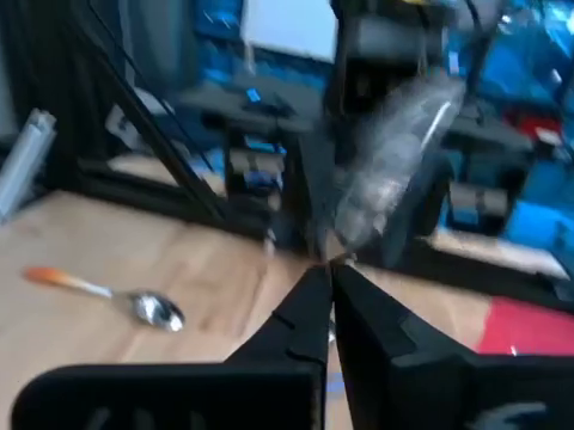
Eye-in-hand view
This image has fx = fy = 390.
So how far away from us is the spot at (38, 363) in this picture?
30.2 cm
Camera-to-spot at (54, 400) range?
3.5 cm
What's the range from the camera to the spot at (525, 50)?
275.3 cm
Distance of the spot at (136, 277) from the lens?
41.3 cm
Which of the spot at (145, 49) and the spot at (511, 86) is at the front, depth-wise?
the spot at (145, 49)
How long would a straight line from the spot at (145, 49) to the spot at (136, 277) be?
217.6 cm
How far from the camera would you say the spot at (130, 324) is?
35.6 cm
